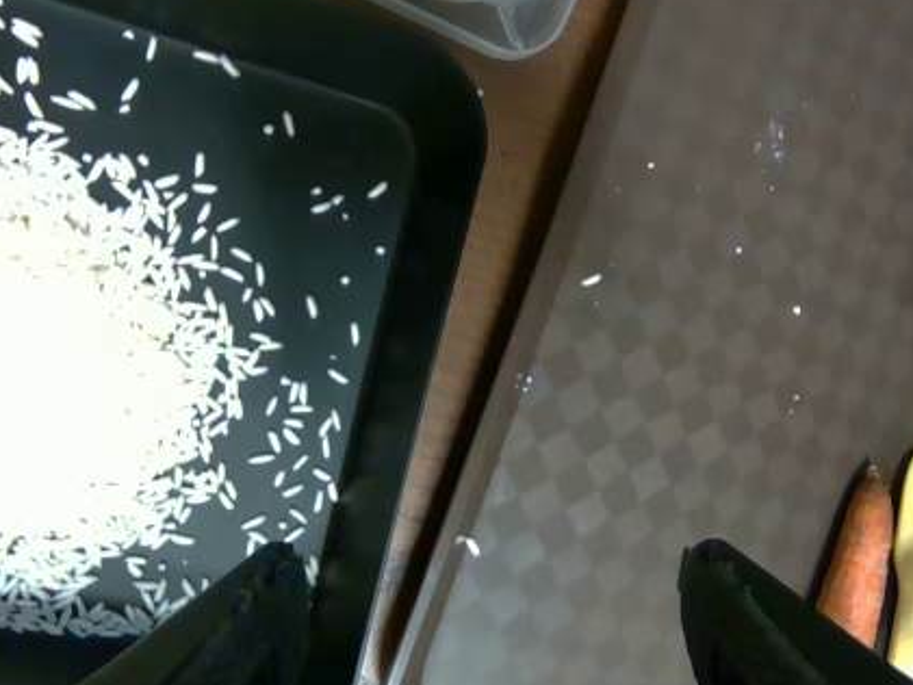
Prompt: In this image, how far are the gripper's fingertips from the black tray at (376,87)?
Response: 14.7 centimeters

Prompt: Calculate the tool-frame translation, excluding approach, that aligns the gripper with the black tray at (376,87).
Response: 3.1 centimeters to the left, then 4.6 centimeters up

